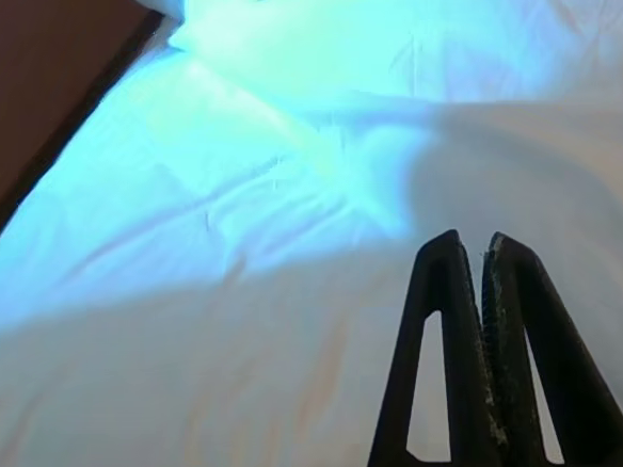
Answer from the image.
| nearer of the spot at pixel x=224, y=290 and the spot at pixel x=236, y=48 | the spot at pixel x=224, y=290 |
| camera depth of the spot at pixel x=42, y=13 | 192 centimetres |
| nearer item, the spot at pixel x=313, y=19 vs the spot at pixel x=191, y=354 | the spot at pixel x=191, y=354 |
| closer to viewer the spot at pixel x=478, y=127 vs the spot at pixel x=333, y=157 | the spot at pixel x=478, y=127 |
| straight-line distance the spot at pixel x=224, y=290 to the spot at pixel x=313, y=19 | 25 centimetres |
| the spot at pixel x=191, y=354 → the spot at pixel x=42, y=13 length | 164 centimetres |
